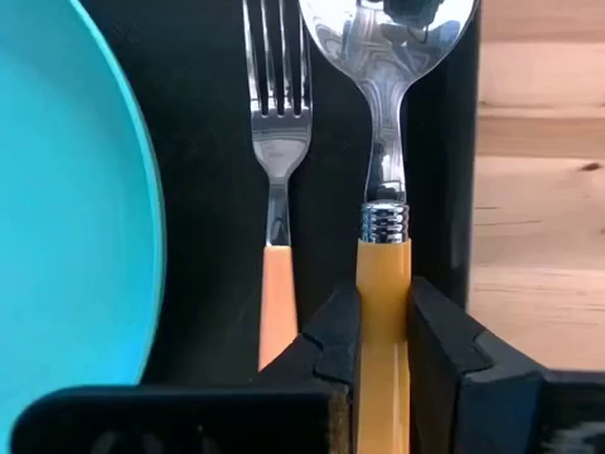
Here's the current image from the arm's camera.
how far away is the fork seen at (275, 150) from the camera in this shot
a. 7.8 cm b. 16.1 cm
b. 16.1 cm
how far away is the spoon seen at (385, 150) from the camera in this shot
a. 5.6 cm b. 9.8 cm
b. 9.8 cm
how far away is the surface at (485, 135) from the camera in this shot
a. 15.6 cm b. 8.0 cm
a. 15.6 cm
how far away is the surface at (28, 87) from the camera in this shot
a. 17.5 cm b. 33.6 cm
a. 17.5 cm
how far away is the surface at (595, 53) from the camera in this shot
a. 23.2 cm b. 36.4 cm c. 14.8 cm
c. 14.8 cm
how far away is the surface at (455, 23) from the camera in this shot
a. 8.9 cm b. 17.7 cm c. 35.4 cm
a. 8.9 cm
